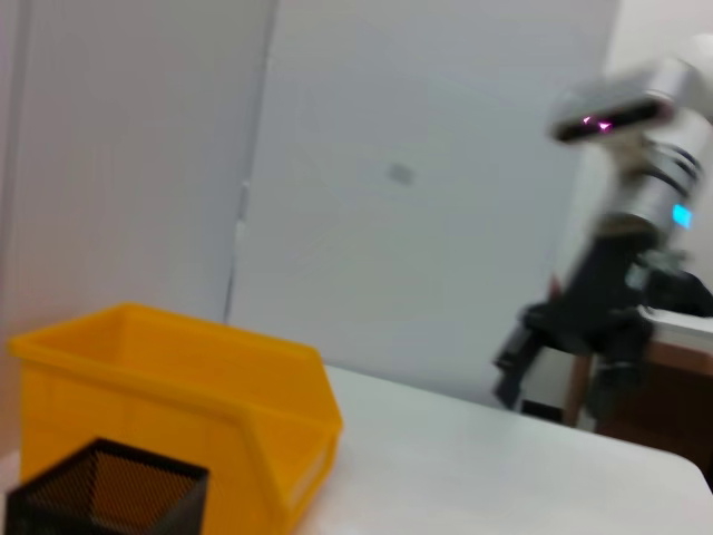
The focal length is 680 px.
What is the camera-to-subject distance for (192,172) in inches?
29.11

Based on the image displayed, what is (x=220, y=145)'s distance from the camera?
2.585 ft

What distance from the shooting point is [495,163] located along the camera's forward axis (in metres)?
0.820

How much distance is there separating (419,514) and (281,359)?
0.172m

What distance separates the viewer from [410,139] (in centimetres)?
83.6

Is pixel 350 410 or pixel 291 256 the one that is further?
pixel 291 256

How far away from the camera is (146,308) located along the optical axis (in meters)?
0.597

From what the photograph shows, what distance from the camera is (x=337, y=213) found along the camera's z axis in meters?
0.867

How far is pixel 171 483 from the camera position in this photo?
1.221 ft

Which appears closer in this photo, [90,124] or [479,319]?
[90,124]

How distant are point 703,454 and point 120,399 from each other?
2642 mm

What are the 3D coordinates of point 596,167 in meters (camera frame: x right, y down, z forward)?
(0.948, -0.394, 2.622)

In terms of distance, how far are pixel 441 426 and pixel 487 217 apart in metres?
0.258

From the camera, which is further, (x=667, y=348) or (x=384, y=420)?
(x=667, y=348)

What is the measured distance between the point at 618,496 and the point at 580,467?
0.180 feet

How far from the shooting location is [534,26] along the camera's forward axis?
2.590 ft

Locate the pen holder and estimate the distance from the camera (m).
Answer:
(106, 490), 0.384 m

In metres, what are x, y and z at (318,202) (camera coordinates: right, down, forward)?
(-0.040, -0.088, 0.870)
